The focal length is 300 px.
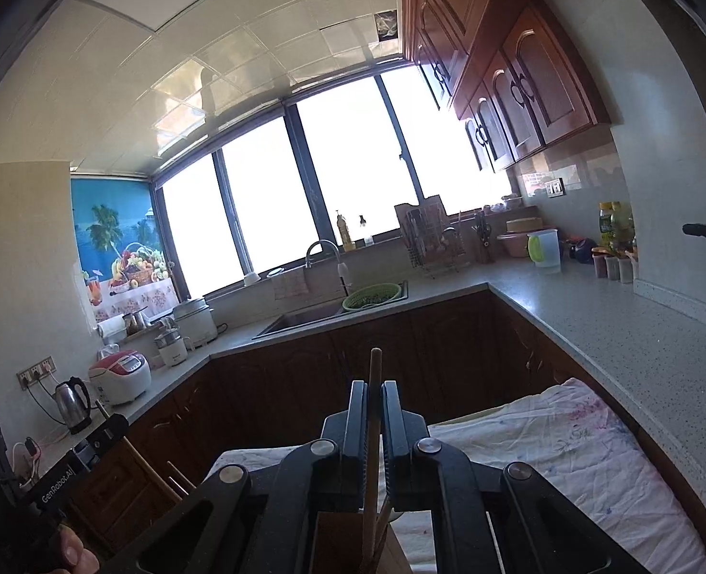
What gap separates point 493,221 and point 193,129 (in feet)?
7.238

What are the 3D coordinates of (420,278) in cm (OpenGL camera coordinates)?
(37.0, 5.1, -160.3)

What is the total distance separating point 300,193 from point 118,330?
1.507 meters

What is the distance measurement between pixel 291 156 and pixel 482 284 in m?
1.552

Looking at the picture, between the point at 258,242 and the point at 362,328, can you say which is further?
the point at 258,242

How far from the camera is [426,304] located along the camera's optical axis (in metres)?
1.194

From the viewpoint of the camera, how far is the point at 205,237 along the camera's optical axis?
2.131 meters

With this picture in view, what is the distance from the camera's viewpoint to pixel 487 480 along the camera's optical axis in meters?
0.058

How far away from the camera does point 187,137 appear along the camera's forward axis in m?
1.859

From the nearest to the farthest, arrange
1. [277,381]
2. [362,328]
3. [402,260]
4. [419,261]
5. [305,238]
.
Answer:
[362,328] → [277,381] → [419,261] → [402,260] → [305,238]

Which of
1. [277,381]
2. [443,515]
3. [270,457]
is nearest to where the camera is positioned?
[443,515]

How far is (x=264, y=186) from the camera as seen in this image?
2000 mm

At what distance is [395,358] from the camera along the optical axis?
1.259 metres

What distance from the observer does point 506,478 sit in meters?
0.055

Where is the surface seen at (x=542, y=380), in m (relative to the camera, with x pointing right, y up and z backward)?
(0.526, -0.251, -0.669)

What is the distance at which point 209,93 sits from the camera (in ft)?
4.633

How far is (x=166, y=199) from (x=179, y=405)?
6.058ft

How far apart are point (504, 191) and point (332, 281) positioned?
4.112 ft

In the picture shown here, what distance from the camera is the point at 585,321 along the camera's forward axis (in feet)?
1.711

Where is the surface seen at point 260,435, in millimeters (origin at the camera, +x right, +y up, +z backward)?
(-543, -836, -1485)

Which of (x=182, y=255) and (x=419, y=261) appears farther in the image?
(x=182, y=255)

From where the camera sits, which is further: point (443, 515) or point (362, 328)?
point (362, 328)

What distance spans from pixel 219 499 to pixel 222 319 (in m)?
2.180
